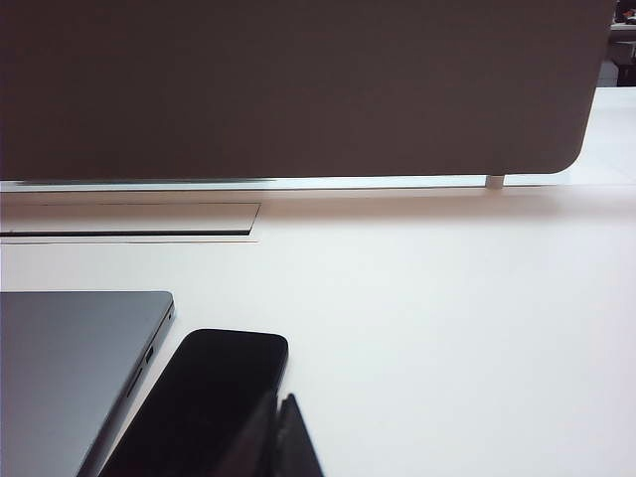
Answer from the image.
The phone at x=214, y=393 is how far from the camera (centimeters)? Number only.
28.9
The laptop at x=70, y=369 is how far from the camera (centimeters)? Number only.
31.0
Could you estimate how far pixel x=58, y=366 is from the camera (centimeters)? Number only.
31.3
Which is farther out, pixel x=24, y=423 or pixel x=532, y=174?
pixel x=532, y=174
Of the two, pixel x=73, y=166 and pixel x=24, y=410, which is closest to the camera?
pixel x=24, y=410
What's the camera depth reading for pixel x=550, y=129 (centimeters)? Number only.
57.9
